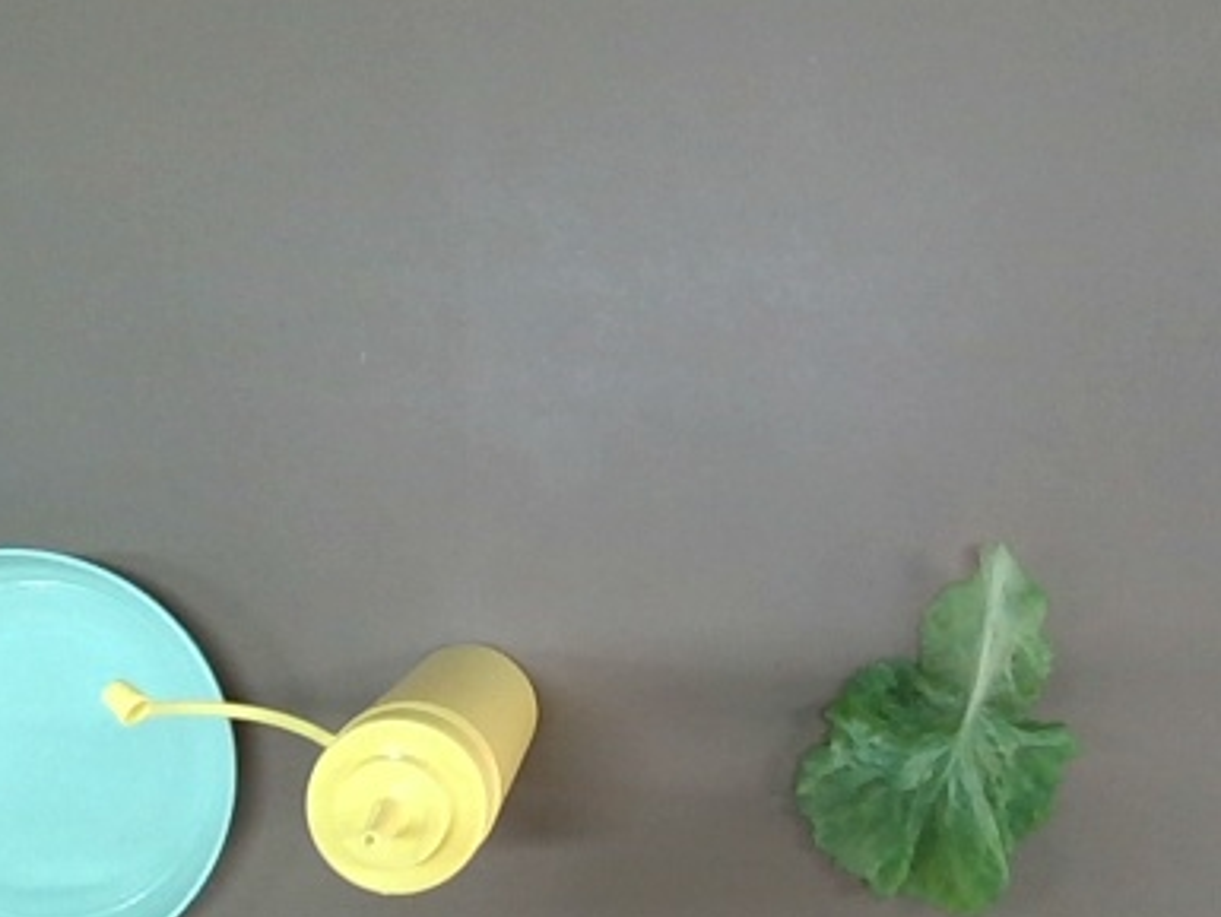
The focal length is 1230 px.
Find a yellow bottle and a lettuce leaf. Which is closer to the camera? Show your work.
Yellow bottle: pixel (410, 785), depth ≈ 41.0 cm
Lettuce leaf: pixel (930, 775), depth ≈ 56.0 cm
Depths: 41.0 < 56.0
Closer to the camera: yellow bottle
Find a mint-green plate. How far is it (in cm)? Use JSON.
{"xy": [20, 832], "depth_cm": 57.4}
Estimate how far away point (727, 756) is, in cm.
57.7
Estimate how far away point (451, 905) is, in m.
0.582
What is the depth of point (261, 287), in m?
0.565
